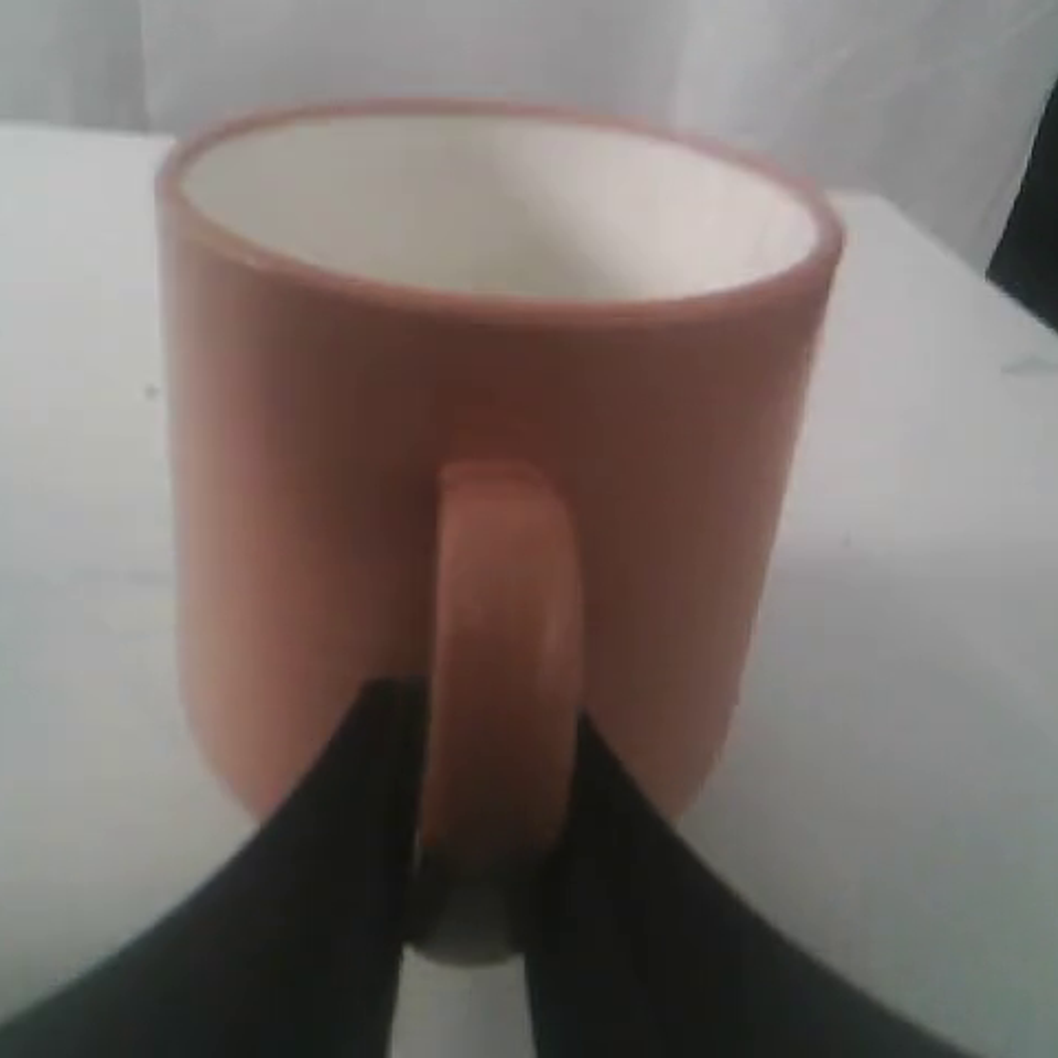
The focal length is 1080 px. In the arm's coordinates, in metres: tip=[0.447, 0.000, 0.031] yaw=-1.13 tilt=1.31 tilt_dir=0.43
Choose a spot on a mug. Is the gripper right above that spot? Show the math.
Mug: at (439, 428)
Where the gripper would land: (440, 966)
Offset right in the image ≈ -0.006 m
Offset up in the image ≈ 0.008 m
Image right, in the arm's axes = (cos(yaw), sin(yaw)) = (cos(-1.13), sin(-1.13)) = (0.427, -0.904)
Image up, in the arm's axes = (-sin(yaw), cos(yaw)) = (0.904, 0.427)
Move = offset right × image right + offset up × image up = -0.006 × (0.427, -0.904) + 0.008 × (0.904, 0.427) = (0.005, 0.009) m
New position = tip + move = (0.447, 0.000) + (0.005, 0.009) = (0.452, 0.009) m
Distance to move = √(0.005² + 0.009²) = 0.010 m
Lined up (within 0.02 m)? 0.010 < 0.02, so yes
